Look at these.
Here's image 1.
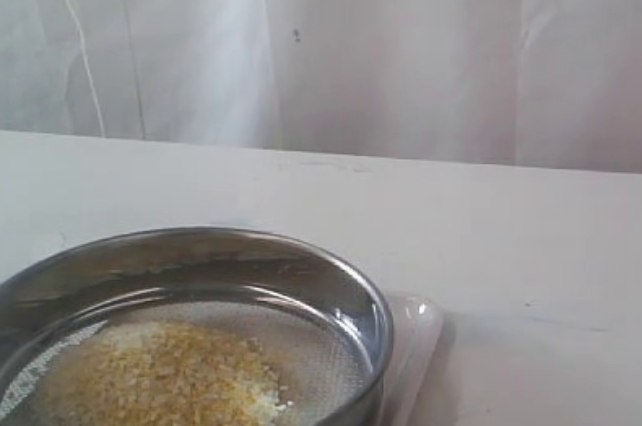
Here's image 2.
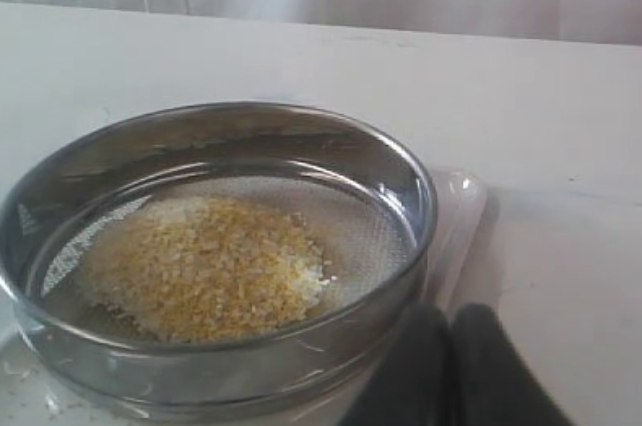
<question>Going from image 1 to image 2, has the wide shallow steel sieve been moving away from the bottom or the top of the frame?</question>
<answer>the bottom</answer>
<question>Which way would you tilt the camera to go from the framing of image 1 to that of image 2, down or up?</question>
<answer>down</answer>
